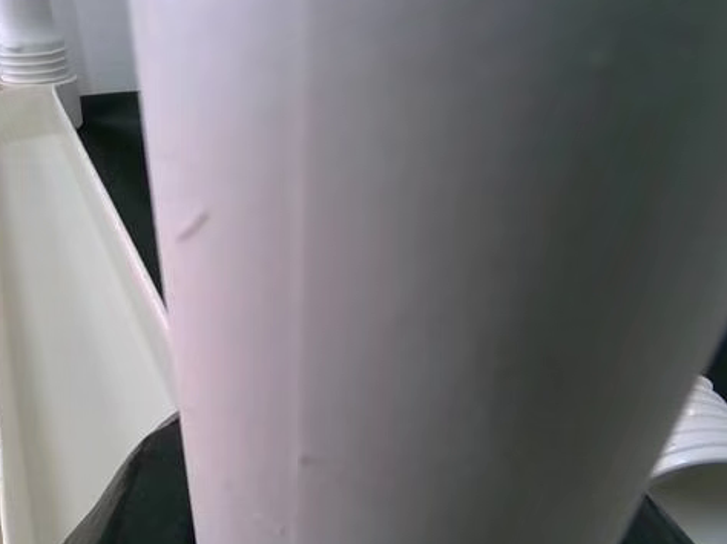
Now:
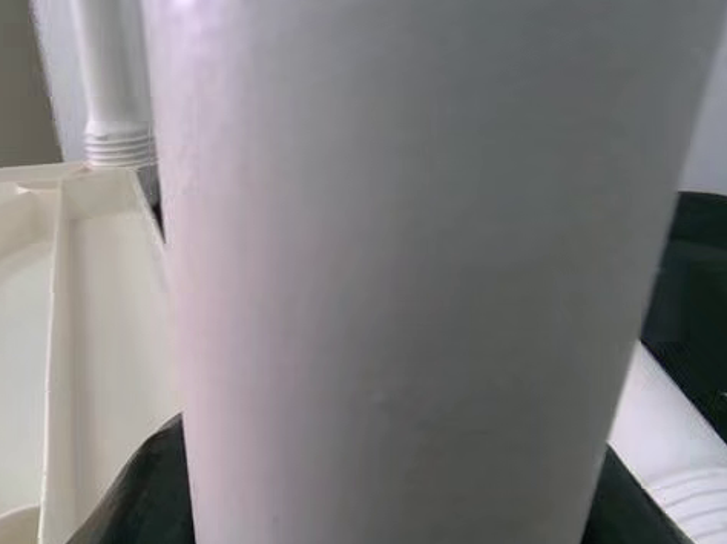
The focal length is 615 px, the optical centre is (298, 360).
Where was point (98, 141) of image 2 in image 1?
[11, 53]
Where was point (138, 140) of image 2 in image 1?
[56, 52]
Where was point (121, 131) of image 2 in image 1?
[37, 41]
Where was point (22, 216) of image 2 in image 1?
out of view
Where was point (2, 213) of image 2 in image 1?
out of view
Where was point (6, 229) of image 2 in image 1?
out of view
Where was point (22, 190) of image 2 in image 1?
out of view
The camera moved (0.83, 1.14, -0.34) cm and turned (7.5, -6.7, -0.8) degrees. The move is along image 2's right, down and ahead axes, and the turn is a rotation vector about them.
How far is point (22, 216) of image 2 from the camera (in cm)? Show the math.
Same point in image 1: out of view, so can't triangulate
Depth by eye ≈ 41.6 cm
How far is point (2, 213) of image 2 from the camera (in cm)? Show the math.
Same point in image 1: out of view, so can't triangulate
Depth by eye ≈ 40.9 cm
